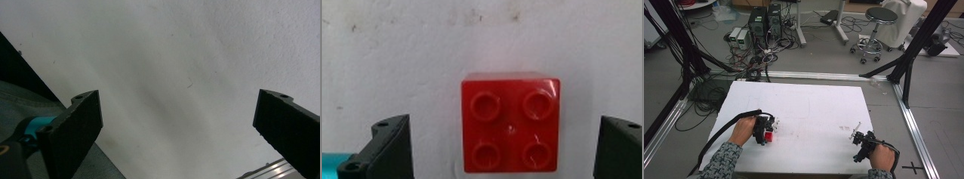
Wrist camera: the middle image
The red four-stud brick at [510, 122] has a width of 31 millimeters.
